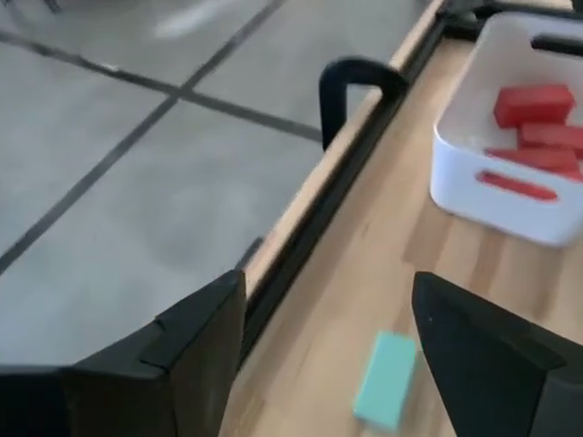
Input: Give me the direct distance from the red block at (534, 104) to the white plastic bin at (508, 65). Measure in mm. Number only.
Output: 54
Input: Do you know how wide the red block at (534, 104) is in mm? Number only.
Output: 34
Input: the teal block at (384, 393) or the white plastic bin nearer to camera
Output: teal block
